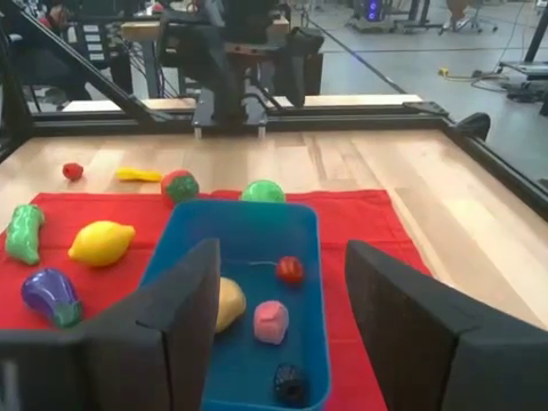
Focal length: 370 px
**Compared with the dark berry located at [289, 380], which side edge of the frame is the purple eggplant located at [48, 290] farther from, right or left?**
right

**From the camera's view, the space between the dark berry located at [289, 380] and the purple eggplant located at [48, 290] lies on which side of the dark berry located at [289, 380], left or right?**
left

**Would `dist(the toy located at [27, 217]) < dist(the dark berry located at [289, 380])` evaluate to true, with dist measured from the camera?**
no

**When the gripper slides sideways to push the toy located at [27, 217], which side of the gripper leads, right or left, from the camera's view?**
left

**Which vertical rule-of-thirds line is the toy located at [27, 217] farther from: left or right?**
right

